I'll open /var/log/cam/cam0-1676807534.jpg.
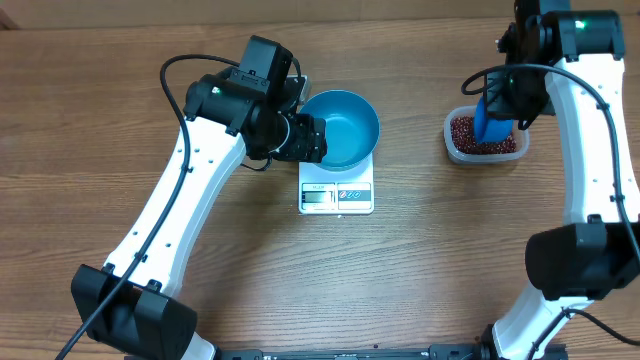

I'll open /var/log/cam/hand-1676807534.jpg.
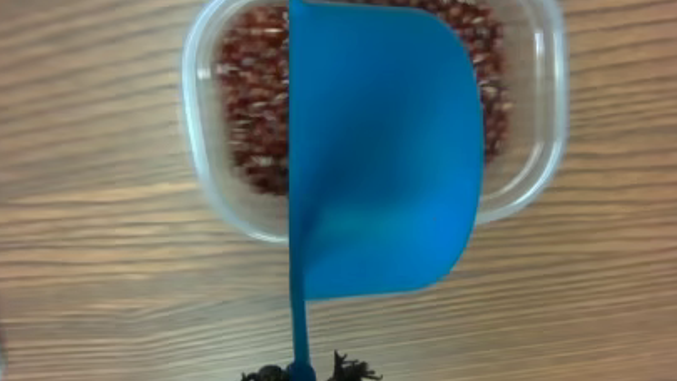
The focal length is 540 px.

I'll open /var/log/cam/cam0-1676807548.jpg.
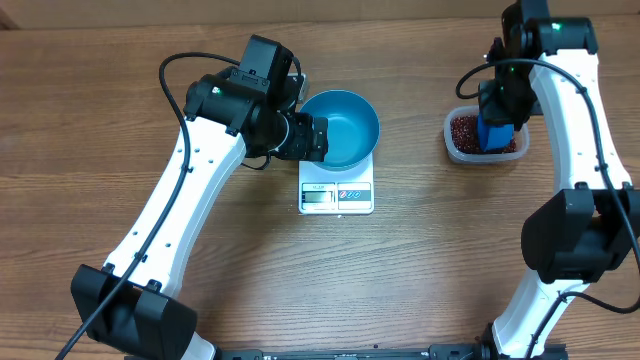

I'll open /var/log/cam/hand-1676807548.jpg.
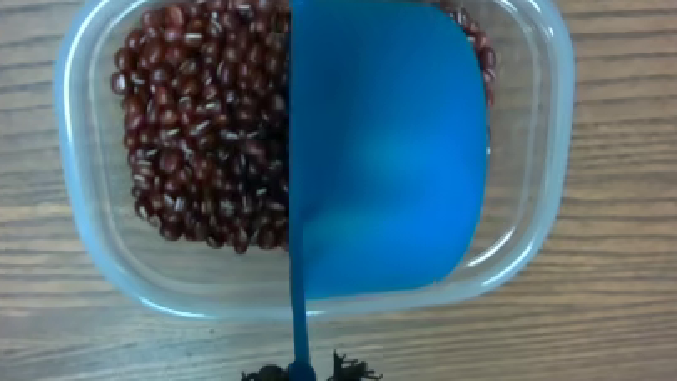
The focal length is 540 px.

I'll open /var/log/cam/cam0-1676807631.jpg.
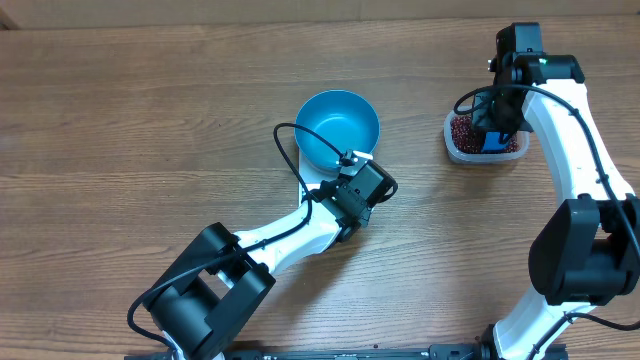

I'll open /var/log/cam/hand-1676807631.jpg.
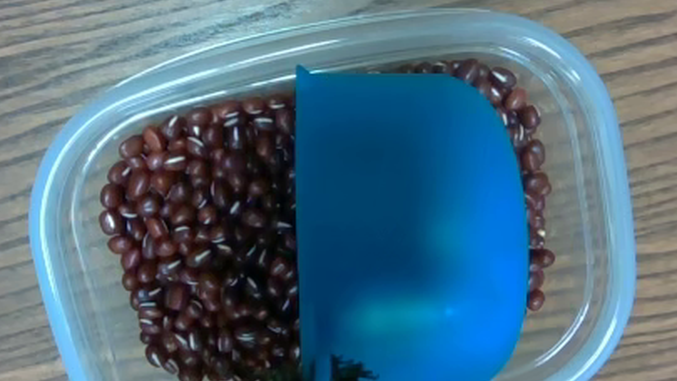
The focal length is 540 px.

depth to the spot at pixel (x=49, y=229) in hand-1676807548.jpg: 236 mm
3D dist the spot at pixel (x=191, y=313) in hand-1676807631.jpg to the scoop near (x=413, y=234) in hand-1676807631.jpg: 85 mm
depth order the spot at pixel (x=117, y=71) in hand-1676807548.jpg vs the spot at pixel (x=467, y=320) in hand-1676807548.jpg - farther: The spot at pixel (x=467, y=320) in hand-1676807548.jpg
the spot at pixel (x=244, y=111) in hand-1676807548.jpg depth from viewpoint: 180 mm
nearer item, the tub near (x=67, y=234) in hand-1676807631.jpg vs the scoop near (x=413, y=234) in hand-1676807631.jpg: The scoop
